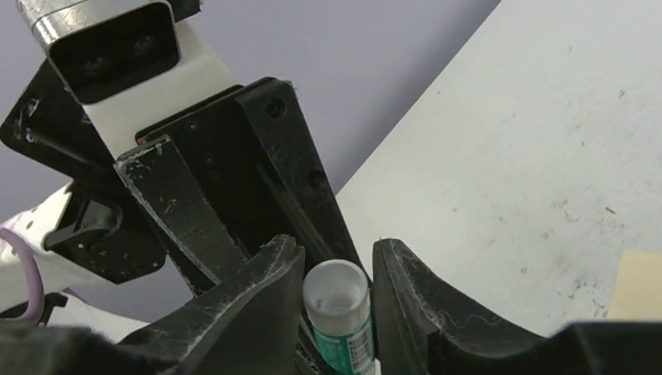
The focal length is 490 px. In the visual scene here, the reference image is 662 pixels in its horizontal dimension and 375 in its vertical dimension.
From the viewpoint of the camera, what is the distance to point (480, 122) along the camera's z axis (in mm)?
693

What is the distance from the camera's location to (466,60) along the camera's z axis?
782 millimetres

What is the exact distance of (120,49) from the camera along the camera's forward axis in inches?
6.74

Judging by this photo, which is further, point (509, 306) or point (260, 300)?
point (509, 306)

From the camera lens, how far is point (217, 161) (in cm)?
19.8

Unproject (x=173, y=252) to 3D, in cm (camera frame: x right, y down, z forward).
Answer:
(-6.0, 2.5, 18.9)

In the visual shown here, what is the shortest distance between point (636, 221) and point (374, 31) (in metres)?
0.476

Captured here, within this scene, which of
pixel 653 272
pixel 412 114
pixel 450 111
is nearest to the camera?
pixel 653 272

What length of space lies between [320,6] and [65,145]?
0.552 m

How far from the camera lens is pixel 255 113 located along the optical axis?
0.188 m

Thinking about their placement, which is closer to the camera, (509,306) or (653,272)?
(653,272)

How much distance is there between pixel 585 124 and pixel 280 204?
1.656 feet

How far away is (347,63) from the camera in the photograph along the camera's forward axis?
779mm

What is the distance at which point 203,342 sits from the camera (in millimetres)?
70

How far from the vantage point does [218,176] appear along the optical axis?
20.0 cm

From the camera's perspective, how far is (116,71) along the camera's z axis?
0.595 ft

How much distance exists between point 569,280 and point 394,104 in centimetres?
45.1

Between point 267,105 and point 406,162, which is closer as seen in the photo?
point 267,105

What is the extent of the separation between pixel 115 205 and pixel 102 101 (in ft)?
0.387

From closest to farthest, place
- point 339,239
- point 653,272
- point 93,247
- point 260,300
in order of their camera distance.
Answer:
point 260,300, point 339,239, point 93,247, point 653,272

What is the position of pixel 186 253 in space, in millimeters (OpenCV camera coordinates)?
(-52, 24, 176)

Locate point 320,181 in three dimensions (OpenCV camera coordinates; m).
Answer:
(-0.004, -0.002, 0.195)

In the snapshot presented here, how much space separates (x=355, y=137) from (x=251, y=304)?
0.766 meters
